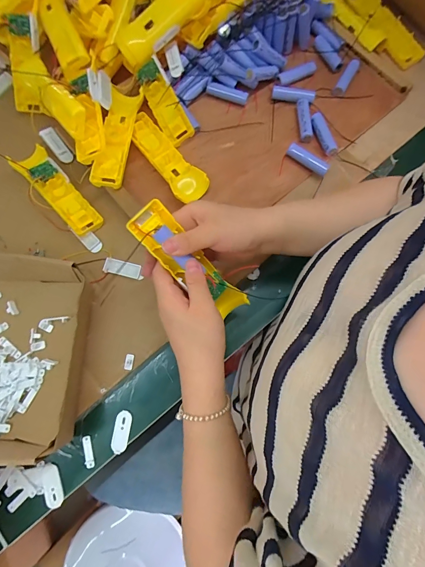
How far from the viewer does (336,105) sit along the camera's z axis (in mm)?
509

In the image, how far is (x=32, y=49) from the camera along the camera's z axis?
466mm

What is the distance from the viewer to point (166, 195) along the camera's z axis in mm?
452

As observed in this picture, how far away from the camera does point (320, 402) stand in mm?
211

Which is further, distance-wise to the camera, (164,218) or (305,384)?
(164,218)

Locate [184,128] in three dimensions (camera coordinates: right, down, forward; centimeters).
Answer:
(-4.1, -22.8, 47.0)

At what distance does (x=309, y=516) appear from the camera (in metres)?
0.196

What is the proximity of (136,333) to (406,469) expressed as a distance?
34.4cm

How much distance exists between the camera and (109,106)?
17.67 inches

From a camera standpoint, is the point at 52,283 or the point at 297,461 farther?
the point at 52,283

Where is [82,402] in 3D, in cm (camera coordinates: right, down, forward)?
(-16.9, 15.5, 41.5)

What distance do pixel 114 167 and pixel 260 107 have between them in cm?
24.8

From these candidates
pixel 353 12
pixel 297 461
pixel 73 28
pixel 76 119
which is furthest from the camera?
pixel 353 12

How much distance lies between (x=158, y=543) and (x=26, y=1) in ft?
4.060

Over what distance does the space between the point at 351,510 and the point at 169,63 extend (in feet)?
1.836

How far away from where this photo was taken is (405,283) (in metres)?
0.207

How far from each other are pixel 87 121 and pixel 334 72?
1.302 ft

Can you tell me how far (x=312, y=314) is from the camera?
267 mm

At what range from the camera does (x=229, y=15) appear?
459mm

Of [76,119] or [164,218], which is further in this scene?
[76,119]

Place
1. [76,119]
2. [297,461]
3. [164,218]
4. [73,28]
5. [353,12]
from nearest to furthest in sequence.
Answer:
[297,461]
[164,218]
[76,119]
[73,28]
[353,12]

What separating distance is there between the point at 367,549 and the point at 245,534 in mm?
141

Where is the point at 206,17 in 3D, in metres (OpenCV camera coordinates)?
(-0.009, -0.385, 0.461)
